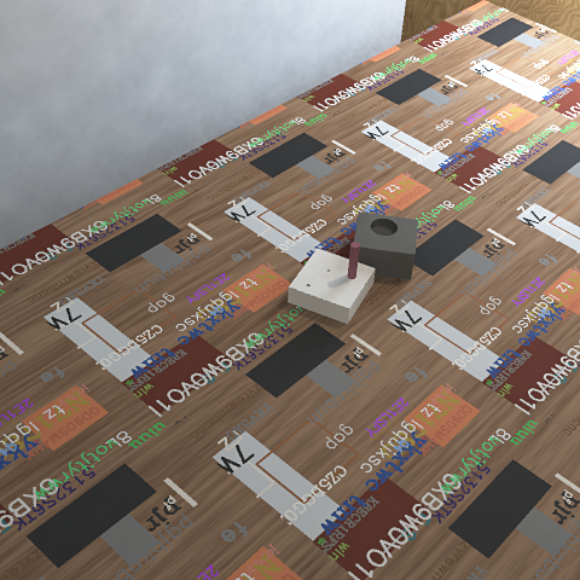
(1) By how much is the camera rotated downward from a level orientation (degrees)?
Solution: 43 degrees
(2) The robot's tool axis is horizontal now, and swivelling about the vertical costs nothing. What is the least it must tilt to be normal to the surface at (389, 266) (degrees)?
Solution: 0 degrees
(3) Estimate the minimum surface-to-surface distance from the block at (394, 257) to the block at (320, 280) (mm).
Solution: 6 millimeters
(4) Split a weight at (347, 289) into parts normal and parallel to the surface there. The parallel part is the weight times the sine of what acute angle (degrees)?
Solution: 0 degrees
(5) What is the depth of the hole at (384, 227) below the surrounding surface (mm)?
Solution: 11 millimeters
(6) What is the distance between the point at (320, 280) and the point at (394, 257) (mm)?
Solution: 96 millimeters
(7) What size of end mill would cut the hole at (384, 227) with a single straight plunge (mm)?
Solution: 33 millimeters
